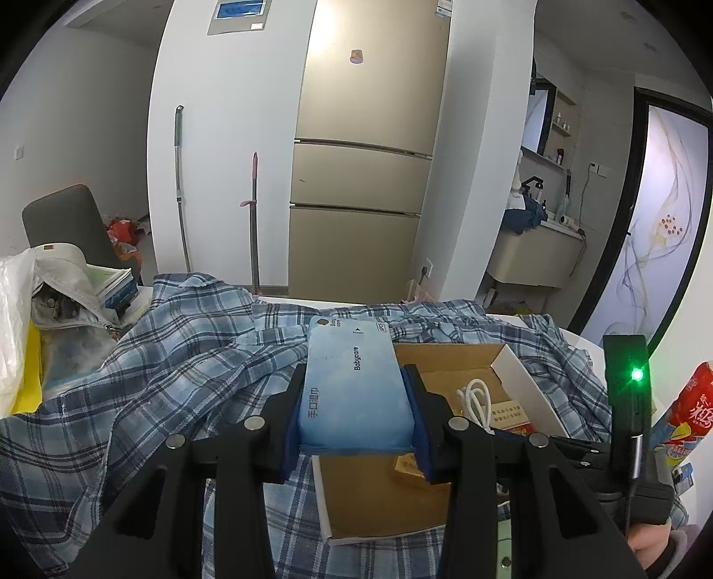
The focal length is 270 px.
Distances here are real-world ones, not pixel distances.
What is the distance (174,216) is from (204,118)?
60.5 cm

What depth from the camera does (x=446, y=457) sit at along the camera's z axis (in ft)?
0.216

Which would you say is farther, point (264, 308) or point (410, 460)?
point (264, 308)

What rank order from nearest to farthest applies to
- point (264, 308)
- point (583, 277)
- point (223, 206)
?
point (264, 308), point (223, 206), point (583, 277)

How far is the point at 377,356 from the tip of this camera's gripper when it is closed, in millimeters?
17

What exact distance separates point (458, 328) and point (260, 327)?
0.900 ft

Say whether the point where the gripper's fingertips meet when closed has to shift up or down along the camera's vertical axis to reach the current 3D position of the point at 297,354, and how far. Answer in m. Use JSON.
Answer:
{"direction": "down", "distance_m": 0.025}

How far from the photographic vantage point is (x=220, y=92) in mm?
1001

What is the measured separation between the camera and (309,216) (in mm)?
1002

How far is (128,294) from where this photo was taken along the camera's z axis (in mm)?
325

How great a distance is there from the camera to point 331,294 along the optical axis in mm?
1206

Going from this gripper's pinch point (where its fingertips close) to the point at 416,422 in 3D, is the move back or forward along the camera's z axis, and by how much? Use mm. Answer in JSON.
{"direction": "back", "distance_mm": 44}

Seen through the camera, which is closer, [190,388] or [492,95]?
[190,388]

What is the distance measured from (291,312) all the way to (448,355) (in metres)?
0.206

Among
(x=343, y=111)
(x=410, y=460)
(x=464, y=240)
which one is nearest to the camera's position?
(x=410, y=460)

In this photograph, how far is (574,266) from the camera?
144.1cm

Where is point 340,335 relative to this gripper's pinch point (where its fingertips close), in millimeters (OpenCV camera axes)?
(-7, -18, 2)

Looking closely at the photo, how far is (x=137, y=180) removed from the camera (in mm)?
2248

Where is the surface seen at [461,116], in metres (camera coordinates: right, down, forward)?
(0.541, -0.950, 1.098)

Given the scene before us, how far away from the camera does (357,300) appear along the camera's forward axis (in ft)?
4.086

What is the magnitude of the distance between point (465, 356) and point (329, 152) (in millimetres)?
860

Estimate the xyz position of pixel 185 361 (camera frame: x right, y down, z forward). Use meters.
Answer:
(-0.179, 0.064, 0.242)

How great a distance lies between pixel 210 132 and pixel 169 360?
1.439 meters

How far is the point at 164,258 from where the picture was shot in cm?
144.1

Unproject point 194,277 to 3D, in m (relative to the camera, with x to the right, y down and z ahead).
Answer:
(-0.220, -0.032, 0.324)

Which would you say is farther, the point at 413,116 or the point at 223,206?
the point at 223,206

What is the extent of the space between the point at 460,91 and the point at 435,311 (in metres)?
1.362
